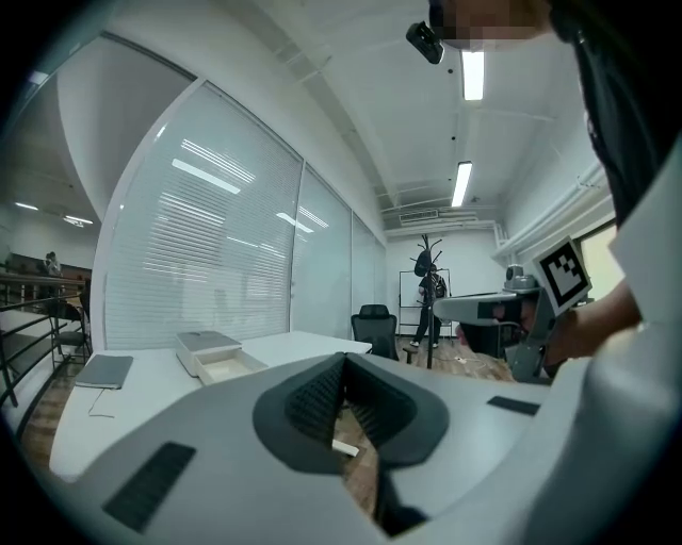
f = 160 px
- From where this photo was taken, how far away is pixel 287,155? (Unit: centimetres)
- About 117.1cm.
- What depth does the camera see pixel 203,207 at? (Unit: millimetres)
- About 639mm.
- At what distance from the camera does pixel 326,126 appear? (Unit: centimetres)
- About 172.5cm.
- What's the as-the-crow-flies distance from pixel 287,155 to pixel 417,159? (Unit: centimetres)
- About 234.2cm.
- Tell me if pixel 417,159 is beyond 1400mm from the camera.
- Yes.
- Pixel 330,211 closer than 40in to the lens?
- No.
